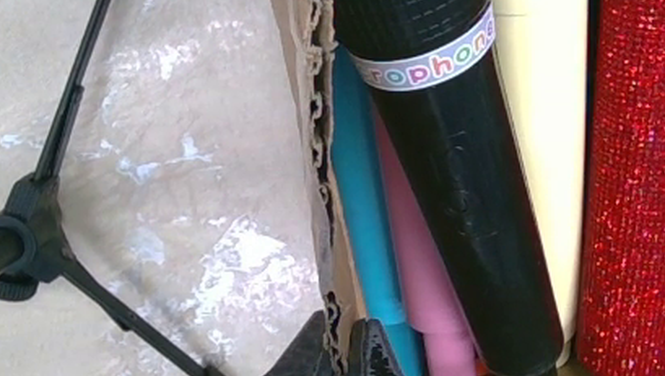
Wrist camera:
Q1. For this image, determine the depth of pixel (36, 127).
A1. 12.1 in

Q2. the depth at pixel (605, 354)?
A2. 10.1 in

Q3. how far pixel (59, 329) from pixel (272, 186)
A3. 4.8 in

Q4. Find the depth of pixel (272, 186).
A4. 12.5 in

